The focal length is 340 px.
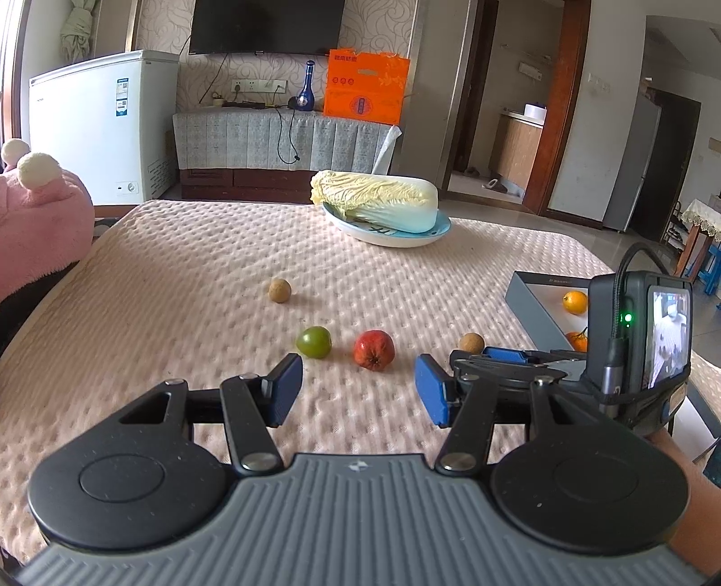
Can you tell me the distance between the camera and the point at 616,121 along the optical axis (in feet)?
6.754

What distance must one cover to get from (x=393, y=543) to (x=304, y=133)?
176.5 cm

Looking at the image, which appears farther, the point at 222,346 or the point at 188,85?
the point at 188,85

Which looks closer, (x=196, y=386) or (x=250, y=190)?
(x=196, y=386)

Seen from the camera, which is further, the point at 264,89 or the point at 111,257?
the point at 264,89

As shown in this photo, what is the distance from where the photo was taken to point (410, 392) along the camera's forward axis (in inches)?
10.23

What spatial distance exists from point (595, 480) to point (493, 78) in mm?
3832

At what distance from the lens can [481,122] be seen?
3.149 metres

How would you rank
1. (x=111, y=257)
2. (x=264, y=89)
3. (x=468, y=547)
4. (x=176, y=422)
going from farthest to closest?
(x=264, y=89), (x=111, y=257), (x=176, y=422), (x=468, y=547)

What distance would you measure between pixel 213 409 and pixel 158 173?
6.315 feet

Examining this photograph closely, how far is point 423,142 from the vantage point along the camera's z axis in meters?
2.059

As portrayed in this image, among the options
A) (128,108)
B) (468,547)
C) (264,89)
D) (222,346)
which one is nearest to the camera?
(468,547)

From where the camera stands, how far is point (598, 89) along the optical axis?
189.6 cm

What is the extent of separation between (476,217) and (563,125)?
1.126 m

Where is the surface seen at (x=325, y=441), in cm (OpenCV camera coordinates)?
(-2.3, 10.8, 21.1)

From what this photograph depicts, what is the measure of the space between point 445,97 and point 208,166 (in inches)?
59.56

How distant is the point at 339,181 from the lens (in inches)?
19.09

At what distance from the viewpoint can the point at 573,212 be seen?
2545 mm

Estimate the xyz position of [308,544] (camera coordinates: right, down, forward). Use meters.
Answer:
(-0.008, 0.040, 0.040)

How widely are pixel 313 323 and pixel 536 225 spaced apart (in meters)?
2.512

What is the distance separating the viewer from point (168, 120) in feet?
5.068

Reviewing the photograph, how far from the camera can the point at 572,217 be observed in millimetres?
2561

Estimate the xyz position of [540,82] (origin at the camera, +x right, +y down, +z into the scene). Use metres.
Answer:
(2.022, -2.241, 2.880)
